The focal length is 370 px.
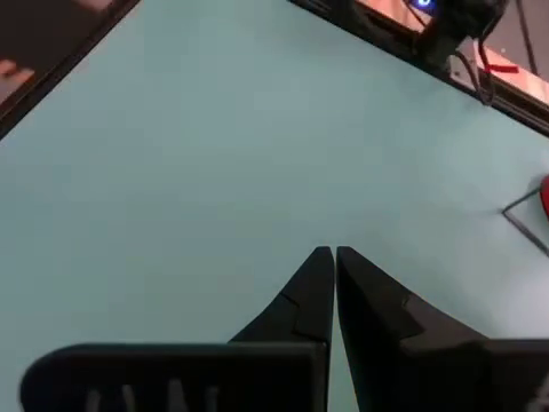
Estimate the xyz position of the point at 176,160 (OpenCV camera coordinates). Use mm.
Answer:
(-83, -39, 327)

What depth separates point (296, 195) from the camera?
13.69 inches

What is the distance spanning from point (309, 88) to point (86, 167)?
24.6cm

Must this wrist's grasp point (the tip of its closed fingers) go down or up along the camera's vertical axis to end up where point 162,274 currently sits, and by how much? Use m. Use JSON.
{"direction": "down", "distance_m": 0.032}

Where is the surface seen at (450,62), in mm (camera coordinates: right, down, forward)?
(257, -210, 517)

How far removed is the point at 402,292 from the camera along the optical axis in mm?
73

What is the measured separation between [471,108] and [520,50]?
2.620 m

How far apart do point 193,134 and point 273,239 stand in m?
0.122

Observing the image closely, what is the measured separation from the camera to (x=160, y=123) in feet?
1.116

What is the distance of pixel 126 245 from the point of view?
0.281 meters

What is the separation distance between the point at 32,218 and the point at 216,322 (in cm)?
14.7

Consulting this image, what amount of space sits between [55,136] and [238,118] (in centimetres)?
15.5

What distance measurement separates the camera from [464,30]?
454 millimetres

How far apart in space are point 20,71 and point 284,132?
0.760 feet

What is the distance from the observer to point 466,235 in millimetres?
389

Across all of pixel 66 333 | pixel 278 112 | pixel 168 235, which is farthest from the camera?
pixel 278 112

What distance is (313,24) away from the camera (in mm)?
480

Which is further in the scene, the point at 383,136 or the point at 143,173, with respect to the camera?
the point at 383,136

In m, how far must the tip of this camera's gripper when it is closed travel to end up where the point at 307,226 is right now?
0.228

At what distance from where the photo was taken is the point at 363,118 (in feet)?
1.395

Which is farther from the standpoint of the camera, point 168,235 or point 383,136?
point 383,136

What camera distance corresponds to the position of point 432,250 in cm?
36.6

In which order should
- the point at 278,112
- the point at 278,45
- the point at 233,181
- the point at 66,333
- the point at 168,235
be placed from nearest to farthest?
the point at 66,333 < the point at 168,235 < the point at 233,181 < the point at 278,112 < the point at 278,45

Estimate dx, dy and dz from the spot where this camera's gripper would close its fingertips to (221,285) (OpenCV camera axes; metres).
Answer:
(-0.060, 0.043, 0.180)

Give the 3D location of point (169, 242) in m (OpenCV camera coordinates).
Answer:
(-0.079, 0.027, 0.292)

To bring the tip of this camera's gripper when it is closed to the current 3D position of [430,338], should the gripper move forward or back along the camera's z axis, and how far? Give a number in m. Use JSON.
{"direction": "back", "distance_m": 0.052}

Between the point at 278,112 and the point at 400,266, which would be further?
the point at 278,112
